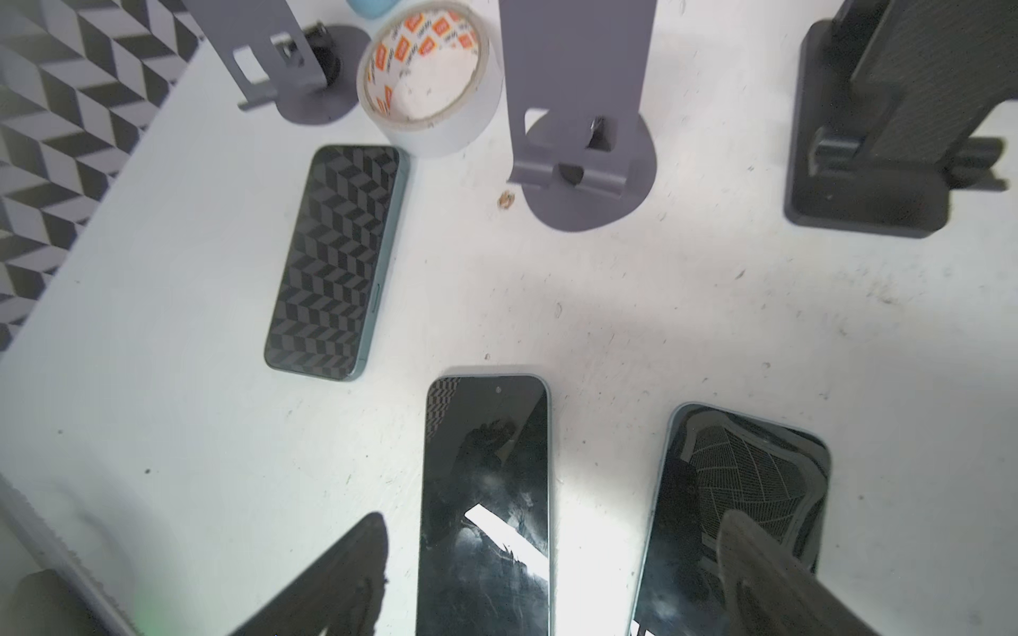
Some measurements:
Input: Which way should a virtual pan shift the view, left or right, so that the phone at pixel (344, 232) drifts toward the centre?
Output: Left
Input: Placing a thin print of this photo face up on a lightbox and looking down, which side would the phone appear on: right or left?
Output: Left
